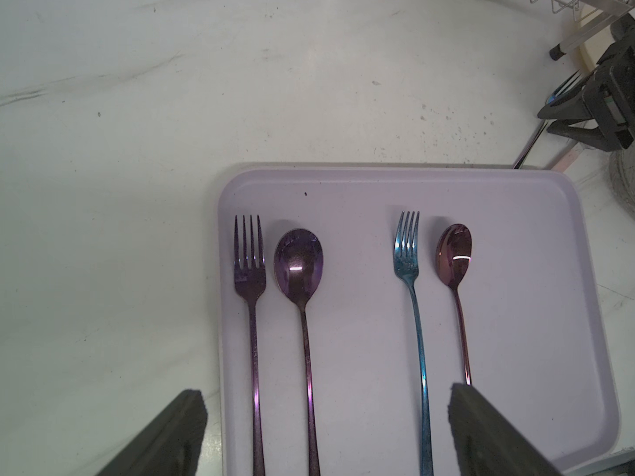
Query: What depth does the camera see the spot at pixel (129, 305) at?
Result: 20.1 centimetres
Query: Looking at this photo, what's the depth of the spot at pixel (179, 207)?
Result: 22.1 centimetres
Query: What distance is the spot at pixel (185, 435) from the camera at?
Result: 8.7 centimetres
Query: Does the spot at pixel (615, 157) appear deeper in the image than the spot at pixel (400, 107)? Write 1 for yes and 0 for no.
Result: 1
